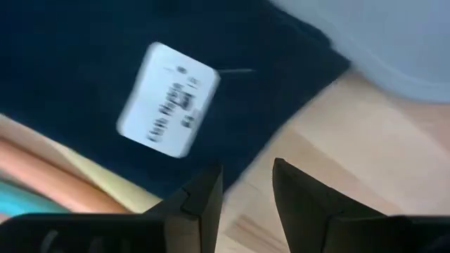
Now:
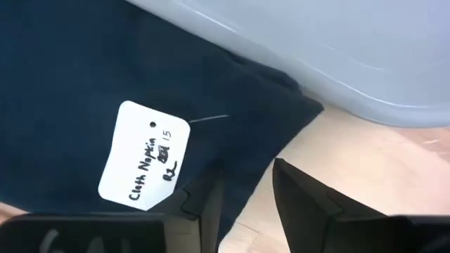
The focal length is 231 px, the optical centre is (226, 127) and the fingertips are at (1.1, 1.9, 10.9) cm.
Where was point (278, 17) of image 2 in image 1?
out of view
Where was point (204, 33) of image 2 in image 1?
out of view
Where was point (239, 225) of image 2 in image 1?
[242, 181]
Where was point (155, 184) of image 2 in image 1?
[174, 129]
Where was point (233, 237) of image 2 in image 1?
[235, 191]
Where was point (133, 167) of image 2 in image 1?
[153, 109]
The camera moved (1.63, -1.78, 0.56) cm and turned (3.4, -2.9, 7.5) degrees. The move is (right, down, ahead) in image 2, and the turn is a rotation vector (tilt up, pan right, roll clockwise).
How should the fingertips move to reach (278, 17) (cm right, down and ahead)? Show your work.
Match in image 1: out of view, so can't triangulate
Estimated depth: about 10.0 cm
Right of the camera = (x - centre x) * depth / focal length = (278 - 226) * 10.0 / 231 = 2.3 cm
Down from the camera = (y - centre y) * depth / focal length = (17 - 127) * 10.0 / 231 = -4.8 cm
Offset = (right, down, depth) - fingertips = (2.3, -4.8, 10.0) - (1.1, 1.9, 10.9) = (1.2, -6.7, -0.9) cm
Between the fingers? no
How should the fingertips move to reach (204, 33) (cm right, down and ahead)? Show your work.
Match in image 1: out of view, so can't triangulate
Estimated depth: about 10.1 cm
Right of the camera = (x - centre x) * depth / focal length = (204 - 226) * 10.1 / 231 = -1.0 cm
Down from the camera = (y - centre y) * depth / focal length = (33 - 127) * 10.1 / 231 = -4.1 cm
Offset = (right, down, depth) - fingertips = (-1.0, -4.1, 10.1) - (1.1, 1.9, 10.9) = (-2.1, -6.0, -0.8) cm
Between the fingers? no
